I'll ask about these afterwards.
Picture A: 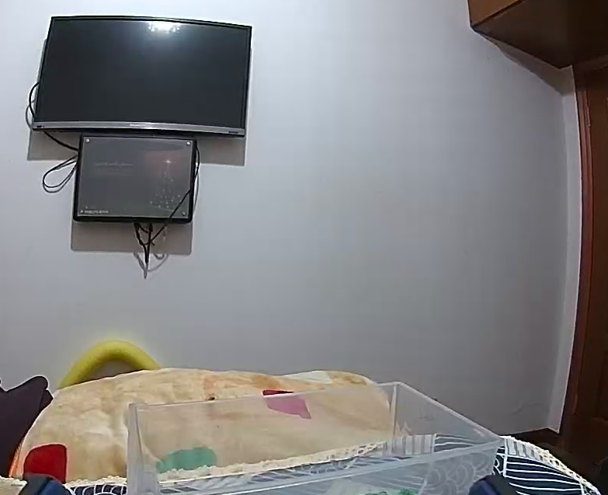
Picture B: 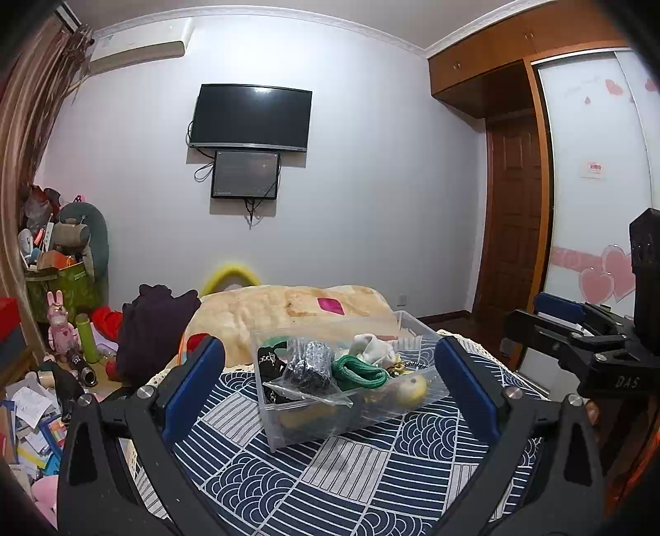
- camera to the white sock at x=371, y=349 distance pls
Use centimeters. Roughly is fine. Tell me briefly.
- The white sock at x=371, y=349 sits 30 cm from the camera.
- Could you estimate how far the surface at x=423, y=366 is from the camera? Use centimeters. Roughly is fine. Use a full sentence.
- The surface at x=423, y=366 has a depth from the camera of 37 cm.
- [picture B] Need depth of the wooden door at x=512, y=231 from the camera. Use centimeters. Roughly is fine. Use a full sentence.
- The wooden door at x=512, y=231 is at a depth of 183 cm.
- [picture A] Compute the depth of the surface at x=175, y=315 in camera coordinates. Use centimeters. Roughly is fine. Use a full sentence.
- Seen from the camera, the surface at x=175, y=315 lies at a depth of 160 cm.
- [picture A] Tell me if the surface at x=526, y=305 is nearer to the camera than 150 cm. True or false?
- False.
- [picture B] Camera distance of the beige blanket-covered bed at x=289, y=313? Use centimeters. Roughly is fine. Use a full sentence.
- The photo places the beige blanket-covered bed at x=289, y=313 at a depth of 77 cm.
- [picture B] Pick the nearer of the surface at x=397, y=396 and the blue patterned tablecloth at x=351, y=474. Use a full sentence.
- Weighing the surface at x=397, y=396 against the blue patterned tablecloth at x=351, y=474 for camera distance, the nearer is the blue patterned tablecloth at x=351, y=474.
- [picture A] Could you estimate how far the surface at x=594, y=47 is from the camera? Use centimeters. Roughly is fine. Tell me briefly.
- The surface at x=594, y=47 sits 199 cm from the camera.
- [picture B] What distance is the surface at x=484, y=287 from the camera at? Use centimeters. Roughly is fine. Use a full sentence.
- Measured from the camera, the surface at x=484, y=287 is 215 cm away.
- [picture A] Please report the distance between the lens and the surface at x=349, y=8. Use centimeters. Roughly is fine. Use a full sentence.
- The photo places the surface at x=349, y=8 at a depth of 187 cm.
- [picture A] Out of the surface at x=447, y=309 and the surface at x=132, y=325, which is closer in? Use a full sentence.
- Of the surface at x=447, y=309 and the surface at x=132, y=325, the camera is closer to the surface at x=132, y=325.
